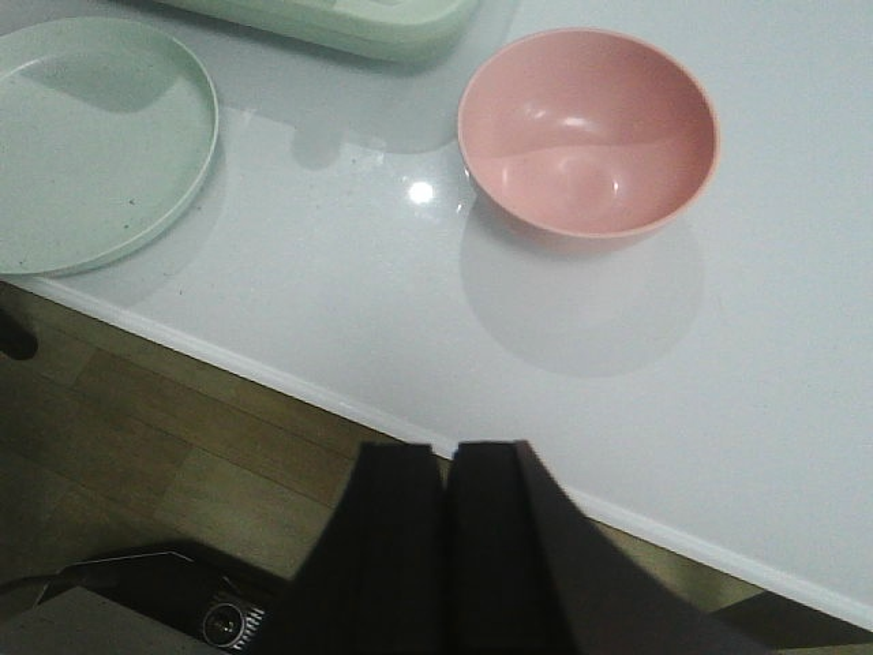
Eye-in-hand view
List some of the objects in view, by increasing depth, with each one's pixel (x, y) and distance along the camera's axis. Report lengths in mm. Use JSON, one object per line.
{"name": "pink bowl", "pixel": [583, 133], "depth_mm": 396}
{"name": "light green plate", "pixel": [108, 127], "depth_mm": 415}

